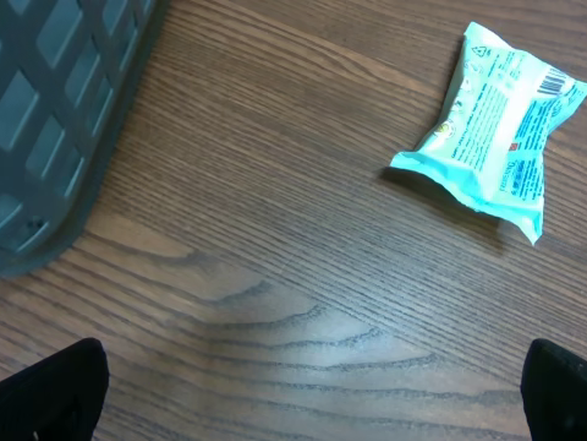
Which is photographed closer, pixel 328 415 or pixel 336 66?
pixel 328 415

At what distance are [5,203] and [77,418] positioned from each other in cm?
8.1

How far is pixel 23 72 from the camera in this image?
12.1 centimetres

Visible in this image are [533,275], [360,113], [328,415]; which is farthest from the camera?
[360,113]

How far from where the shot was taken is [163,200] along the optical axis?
0.219m

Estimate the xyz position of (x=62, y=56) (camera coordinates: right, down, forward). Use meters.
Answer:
(-0.079, -0.056, 0.138)

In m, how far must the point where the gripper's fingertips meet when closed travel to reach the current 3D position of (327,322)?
0.109

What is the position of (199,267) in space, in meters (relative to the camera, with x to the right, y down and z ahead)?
(-0.048, 0.024, 0.208)

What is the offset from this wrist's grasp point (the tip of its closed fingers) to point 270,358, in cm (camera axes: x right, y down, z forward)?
(-1.4, 3.3, 10.0)

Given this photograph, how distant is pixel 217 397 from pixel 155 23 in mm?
222

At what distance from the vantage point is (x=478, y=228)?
0.733ft

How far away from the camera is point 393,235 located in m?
0.219

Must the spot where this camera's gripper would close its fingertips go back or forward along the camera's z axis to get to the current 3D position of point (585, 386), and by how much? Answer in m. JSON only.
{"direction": "back", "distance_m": 0.029}

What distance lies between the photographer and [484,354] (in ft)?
0.656

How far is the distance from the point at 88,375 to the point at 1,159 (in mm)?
74

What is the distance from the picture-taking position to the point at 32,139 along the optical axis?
133mm

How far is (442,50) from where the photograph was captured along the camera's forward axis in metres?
0.266

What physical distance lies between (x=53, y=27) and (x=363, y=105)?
169 mm

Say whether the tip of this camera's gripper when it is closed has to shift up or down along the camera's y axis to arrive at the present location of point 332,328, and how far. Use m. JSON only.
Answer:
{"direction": "down", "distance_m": 0.021}

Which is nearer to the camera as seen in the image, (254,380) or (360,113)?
(254,380)

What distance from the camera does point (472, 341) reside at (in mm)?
202

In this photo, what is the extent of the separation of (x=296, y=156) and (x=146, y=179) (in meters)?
0.085

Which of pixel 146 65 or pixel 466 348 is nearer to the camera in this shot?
pixel 466 348

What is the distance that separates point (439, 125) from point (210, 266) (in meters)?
0.143

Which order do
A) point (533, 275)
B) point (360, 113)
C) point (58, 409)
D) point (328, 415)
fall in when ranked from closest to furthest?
point (58, 409)
point (328, 415)
point (533, 275)
point (360, 113)

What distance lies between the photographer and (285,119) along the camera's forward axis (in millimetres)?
241

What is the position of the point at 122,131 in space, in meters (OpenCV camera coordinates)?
(-0.098, -0.051, 0.232)
